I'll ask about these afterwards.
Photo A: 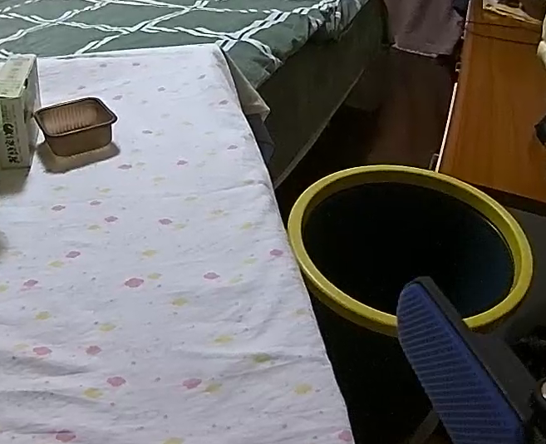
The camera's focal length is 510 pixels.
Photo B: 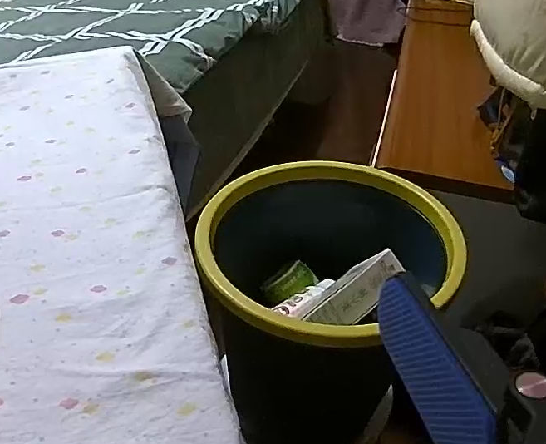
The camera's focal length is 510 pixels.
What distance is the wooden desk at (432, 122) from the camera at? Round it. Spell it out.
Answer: Eighty-nine centimetres
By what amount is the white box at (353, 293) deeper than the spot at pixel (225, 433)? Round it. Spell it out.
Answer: Eighteen centimetres
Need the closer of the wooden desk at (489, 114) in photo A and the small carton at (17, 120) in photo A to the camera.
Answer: The small carton
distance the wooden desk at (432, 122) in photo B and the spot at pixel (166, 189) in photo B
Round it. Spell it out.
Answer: Sixty-four centimetres
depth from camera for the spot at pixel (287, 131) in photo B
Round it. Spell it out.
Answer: Two hundred sixteen centimetres
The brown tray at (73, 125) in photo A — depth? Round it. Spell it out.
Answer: Forty-five centimetres
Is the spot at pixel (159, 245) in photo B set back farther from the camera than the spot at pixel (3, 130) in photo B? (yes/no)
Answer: No
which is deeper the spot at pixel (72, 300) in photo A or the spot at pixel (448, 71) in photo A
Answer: The spot at pixel (448, 71) in photo A
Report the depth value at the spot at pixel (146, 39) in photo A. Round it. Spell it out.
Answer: One hundred twenty-four centimetres
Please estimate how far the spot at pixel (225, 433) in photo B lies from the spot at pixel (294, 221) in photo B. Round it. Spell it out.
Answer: Thirty-two centimetres
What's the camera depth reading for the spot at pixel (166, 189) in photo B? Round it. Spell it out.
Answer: Forty centimetres
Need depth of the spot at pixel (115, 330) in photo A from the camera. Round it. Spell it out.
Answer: Twenty-nine centimetres
